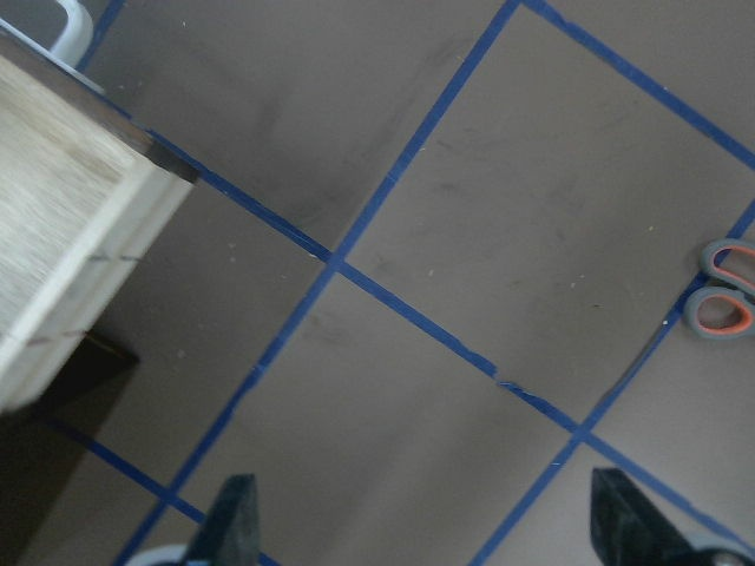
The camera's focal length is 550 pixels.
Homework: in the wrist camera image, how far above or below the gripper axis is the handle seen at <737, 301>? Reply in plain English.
In the gripper's frame, the handle seen at <737, 301> sits relative to its pointing line, up or down, at 2 cm up.
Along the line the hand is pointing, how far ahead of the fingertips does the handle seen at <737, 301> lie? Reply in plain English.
Looking down the gripper's axis, the fingertips are behind the handle seen at <737, 301> by 25 cm.
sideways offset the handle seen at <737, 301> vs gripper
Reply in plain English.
Lining my fingers up with the handle seen at <737, 301> takes a sideways move of 25 cm to the right.
